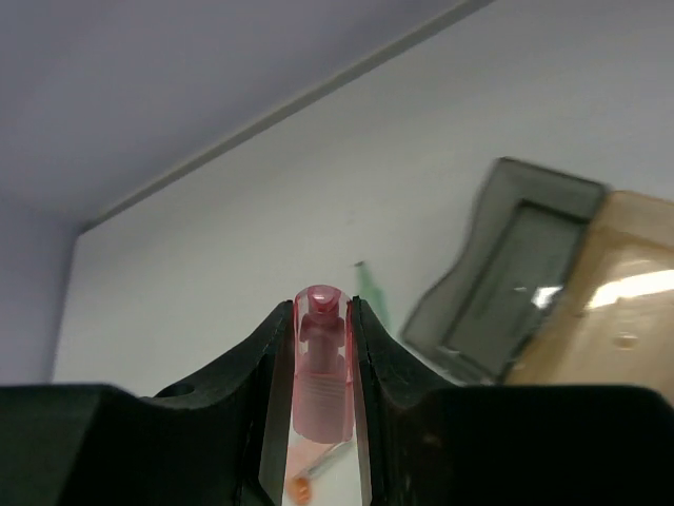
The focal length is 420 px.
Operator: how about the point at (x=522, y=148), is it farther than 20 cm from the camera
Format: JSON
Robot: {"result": true}
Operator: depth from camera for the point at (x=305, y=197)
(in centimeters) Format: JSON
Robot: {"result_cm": 51.0}
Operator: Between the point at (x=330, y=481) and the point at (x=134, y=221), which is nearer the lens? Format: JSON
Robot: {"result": "point at (x=330, y=481)"}
